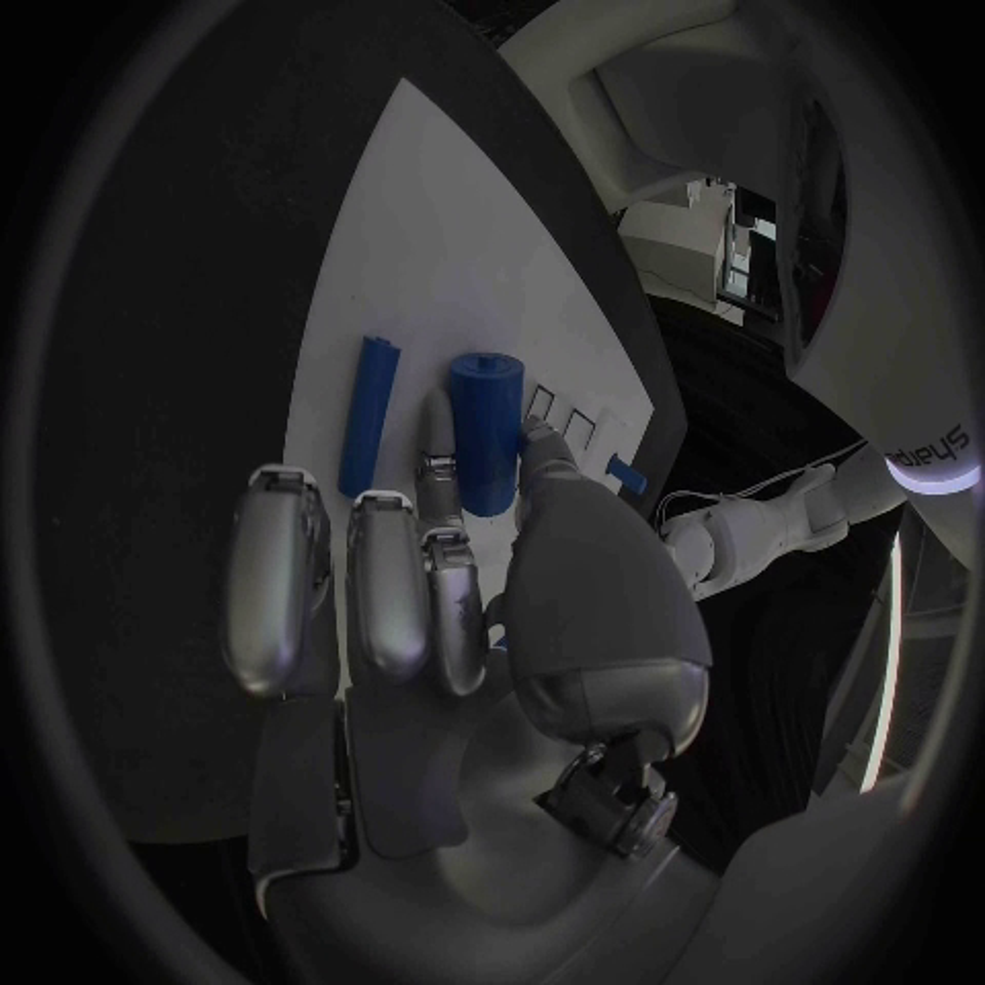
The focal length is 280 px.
Input: Point to a thin blue rod.
Output: (366, 409)
Input: how wide the thick blue cylinder is? [centimeters]
Output: roughly 2.9 cm
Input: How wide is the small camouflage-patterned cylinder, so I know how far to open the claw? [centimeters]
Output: not in the image
